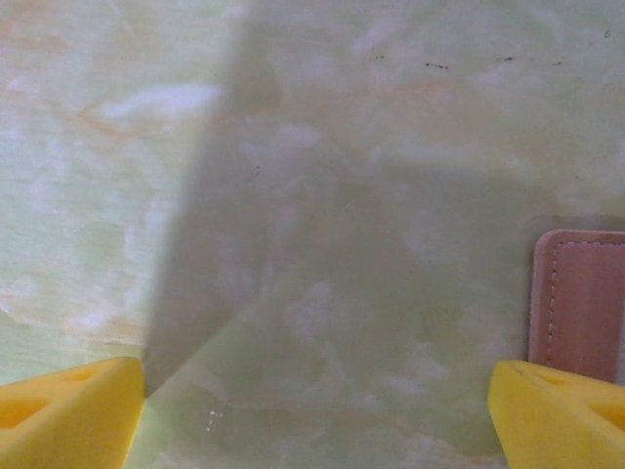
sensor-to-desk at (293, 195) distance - 9 centimeters.
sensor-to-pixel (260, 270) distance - 9 centimeters.
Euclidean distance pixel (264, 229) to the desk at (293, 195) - 1 centimeter.
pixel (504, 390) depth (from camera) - 9 centimeters.
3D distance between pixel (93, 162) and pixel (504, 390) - 11 centimeters.
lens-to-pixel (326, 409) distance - 9 centimeters.
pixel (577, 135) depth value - 9 centimeters.
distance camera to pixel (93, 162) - 9 centimeters.
